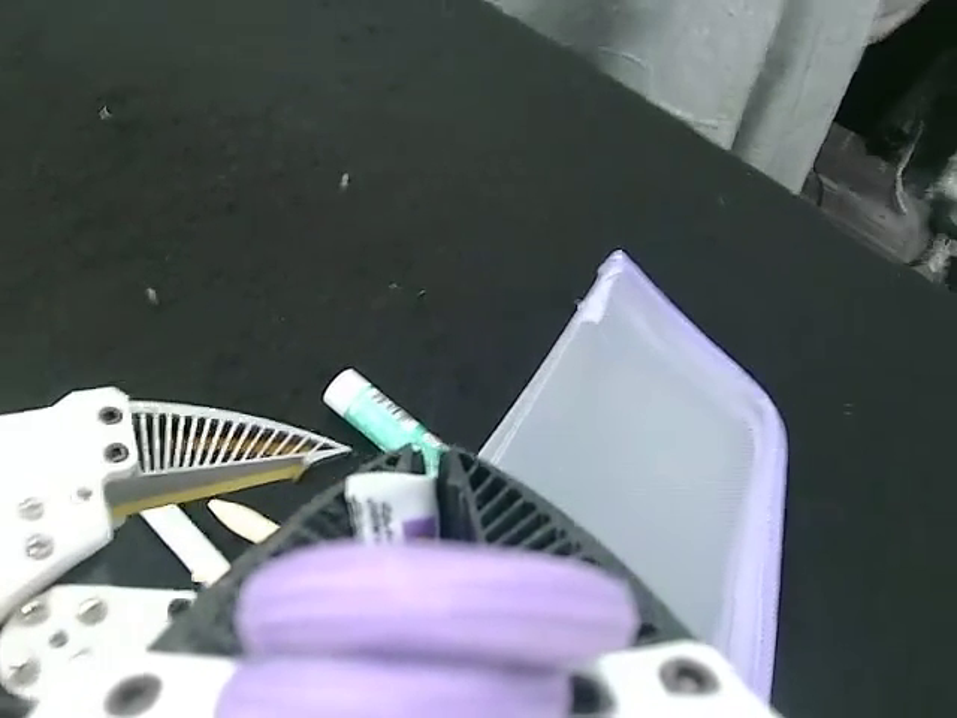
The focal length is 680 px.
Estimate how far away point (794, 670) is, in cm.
29.3
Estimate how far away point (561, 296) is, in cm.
36.5
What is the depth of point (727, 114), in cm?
62.4
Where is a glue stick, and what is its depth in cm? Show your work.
Position in the image: (383, 422)
Edge pixels: (373, 440), (400, 407)
Size in the image = √((400 − 373)² + (440 − 407)²) = 43 px
True size ≈ 2.0 cm
Depth = focal length × true size ÷ size in the image = 680 × 2.0 ÷ 43 = 31.6 cm
